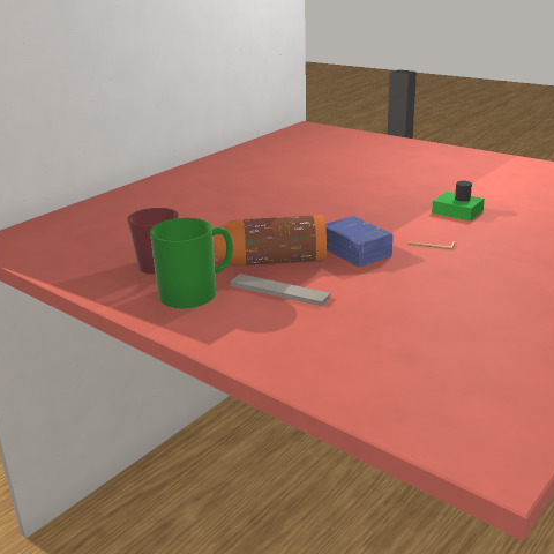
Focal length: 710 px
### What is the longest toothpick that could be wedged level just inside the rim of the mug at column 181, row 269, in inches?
3.1

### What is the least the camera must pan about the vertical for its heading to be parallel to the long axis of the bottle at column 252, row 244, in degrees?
86

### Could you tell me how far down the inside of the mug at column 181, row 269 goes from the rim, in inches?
3.7

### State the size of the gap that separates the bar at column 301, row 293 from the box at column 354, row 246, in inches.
4.0

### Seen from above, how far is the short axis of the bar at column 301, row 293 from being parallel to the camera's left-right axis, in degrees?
62

